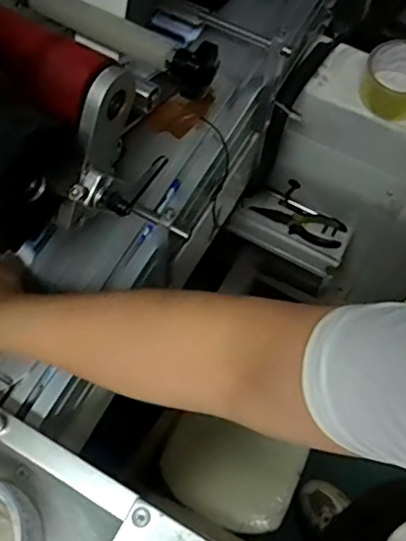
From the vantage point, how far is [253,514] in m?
1.119

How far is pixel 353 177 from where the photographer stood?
0.881m

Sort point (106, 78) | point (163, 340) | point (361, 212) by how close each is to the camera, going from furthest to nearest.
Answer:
point (361, 212) → point (106, 78) → point (163, 340)

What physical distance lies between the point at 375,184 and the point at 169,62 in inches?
18.77

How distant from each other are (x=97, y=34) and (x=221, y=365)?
0.323 metres

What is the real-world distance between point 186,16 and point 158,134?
0.473ft

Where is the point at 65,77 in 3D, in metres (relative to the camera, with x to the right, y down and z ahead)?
(-0.099, -0.139, 0.418)

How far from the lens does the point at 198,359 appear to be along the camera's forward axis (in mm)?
366

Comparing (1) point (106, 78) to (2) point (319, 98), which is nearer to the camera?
(1) point (106, 78)

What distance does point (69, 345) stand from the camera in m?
0.414

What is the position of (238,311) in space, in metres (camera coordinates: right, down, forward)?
(0.022, 0.025, 0.365)

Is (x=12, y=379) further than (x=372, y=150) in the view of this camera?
No

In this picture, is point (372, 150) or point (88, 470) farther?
point (372, 150)

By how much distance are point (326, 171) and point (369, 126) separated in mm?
149

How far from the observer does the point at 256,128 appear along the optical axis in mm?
704

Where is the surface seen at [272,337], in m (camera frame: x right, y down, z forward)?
(0.041, 0.039, 0.344)

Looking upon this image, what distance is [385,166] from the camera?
0.815 m

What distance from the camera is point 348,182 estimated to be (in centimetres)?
89.6

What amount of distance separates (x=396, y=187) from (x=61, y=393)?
0.563m

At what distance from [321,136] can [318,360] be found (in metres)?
0.593

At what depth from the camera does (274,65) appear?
2.044 ft

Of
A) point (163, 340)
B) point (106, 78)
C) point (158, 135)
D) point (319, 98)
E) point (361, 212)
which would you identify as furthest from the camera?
point (361, 212)

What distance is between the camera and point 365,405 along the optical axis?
286 mm
